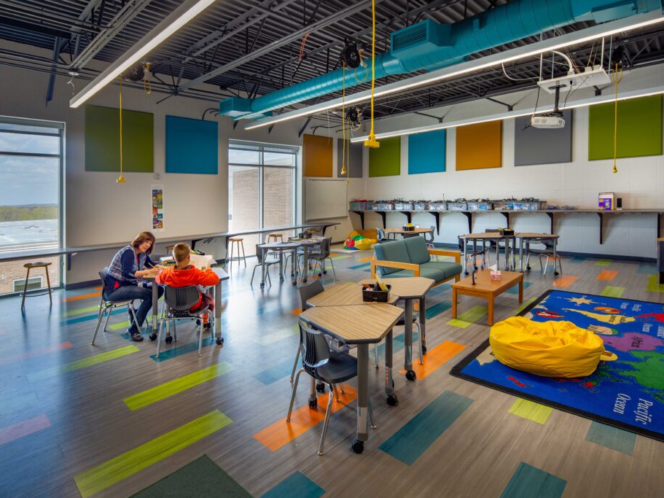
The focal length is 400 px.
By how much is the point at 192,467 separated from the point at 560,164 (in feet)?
34.8

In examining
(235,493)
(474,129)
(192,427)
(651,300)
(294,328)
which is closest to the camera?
(235,493)

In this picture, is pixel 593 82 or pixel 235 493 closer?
pixel 235 493

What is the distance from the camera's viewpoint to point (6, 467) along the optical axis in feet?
8.07

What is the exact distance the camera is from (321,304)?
3.28 m

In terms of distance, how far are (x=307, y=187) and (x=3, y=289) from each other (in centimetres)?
757

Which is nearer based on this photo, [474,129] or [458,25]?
[458,25]

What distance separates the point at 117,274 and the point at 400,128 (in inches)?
418

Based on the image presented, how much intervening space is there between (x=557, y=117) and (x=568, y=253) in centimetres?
475

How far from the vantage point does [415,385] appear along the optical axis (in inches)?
138

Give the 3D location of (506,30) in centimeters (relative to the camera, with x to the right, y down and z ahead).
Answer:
(204, -256, 477)

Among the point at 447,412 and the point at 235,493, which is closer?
the point at 235,493

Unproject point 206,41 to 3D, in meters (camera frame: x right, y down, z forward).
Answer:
(-2.10, -3.46, 6.72)

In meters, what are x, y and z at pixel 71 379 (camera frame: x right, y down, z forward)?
(-2.38, 1.19, 3.65)

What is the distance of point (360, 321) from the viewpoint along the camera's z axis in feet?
9.34

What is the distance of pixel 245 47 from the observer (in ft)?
23.4

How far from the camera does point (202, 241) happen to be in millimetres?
9526

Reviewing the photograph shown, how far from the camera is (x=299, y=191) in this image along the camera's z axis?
11899 mm

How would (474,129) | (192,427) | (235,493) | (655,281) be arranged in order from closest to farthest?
(235,493) < (192,427) < (655,281) < (474,129)

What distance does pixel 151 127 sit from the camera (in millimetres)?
8280

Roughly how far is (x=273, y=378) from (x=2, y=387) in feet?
7.76

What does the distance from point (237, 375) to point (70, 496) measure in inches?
64.2

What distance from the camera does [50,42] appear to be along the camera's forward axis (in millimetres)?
6592
